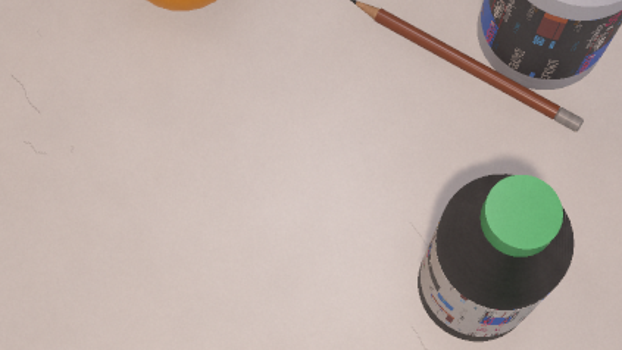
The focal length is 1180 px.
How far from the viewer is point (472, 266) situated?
493 millimetres

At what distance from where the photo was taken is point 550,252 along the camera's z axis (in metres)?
0.487

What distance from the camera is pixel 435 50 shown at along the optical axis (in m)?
0.628

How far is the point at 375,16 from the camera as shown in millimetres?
633
